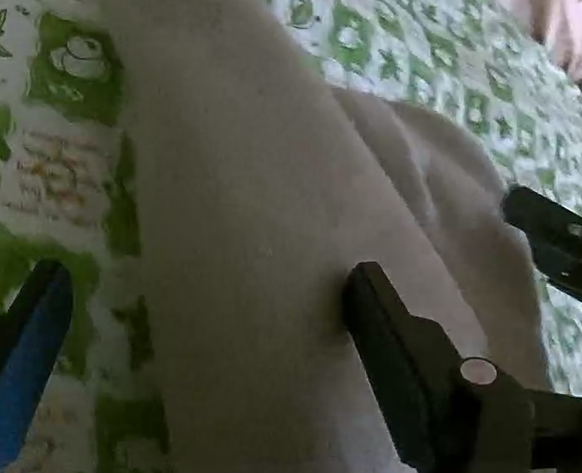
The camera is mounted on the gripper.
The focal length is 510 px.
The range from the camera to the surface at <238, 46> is 16.0 centimeters.
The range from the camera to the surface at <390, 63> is 34.2 centimeters.
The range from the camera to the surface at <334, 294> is 13.2 centimeters.
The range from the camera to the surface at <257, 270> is 13.0 centimeters.
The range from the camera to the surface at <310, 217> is 14.1 centimeters.
